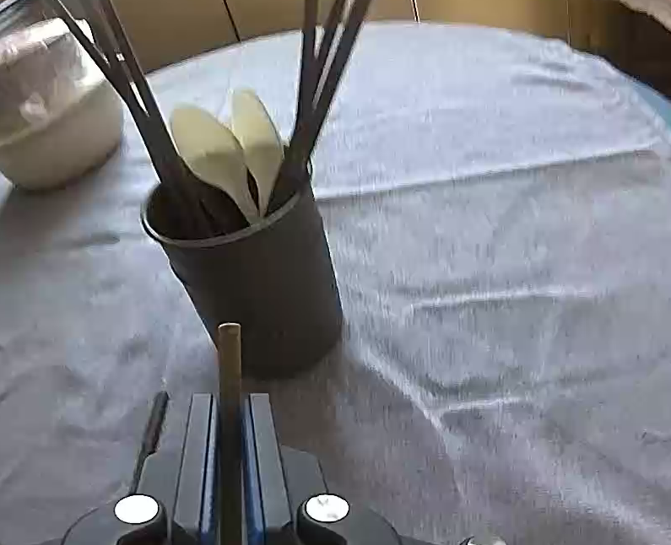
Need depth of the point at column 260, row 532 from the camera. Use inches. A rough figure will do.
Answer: I'd say 3 inches.
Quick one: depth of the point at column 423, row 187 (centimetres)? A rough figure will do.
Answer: It's about 37 centimetres away.
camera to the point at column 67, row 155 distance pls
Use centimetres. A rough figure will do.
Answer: I'd say 46 centimetres.
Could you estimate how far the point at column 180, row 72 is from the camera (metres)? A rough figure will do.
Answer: Roughly 0.65 metres.
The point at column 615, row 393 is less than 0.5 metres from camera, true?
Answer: yes
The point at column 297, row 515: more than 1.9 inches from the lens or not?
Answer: yes
